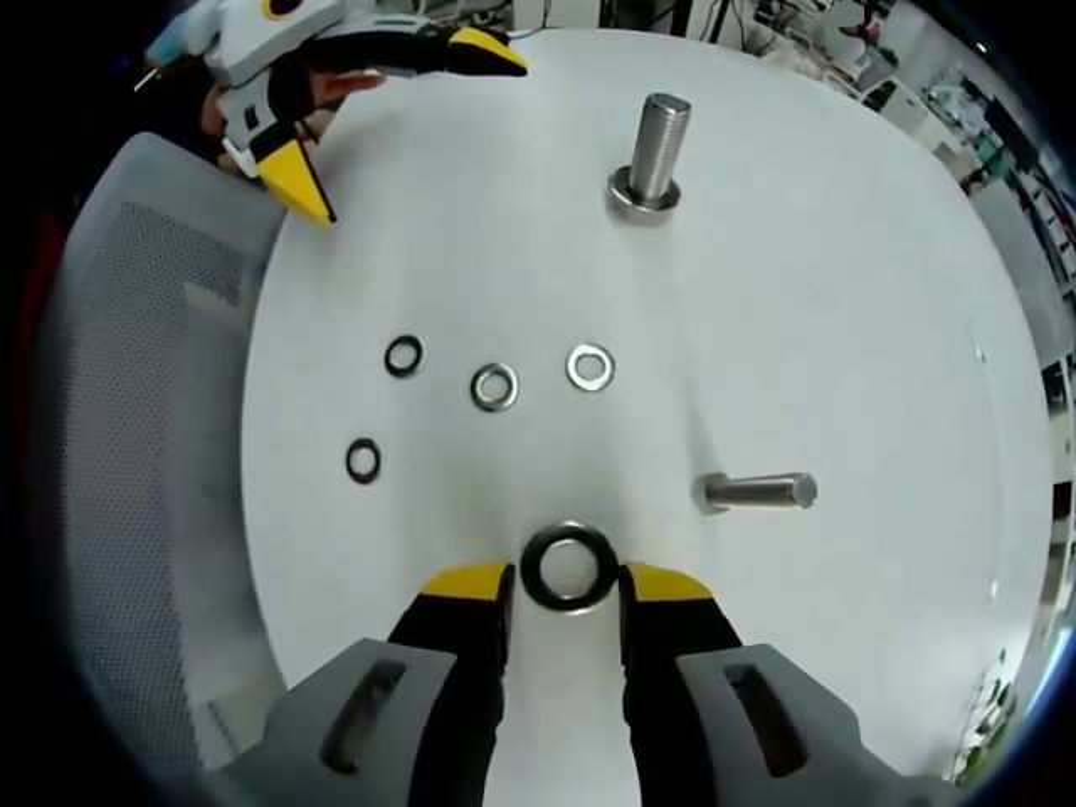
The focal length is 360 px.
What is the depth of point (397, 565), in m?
0.12
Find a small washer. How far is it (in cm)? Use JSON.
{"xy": [592, 385], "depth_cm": 13.7}
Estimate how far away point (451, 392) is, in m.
0.14
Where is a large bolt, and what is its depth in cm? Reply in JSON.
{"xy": [644, 192], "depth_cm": 13.8}
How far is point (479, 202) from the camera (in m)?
0.16
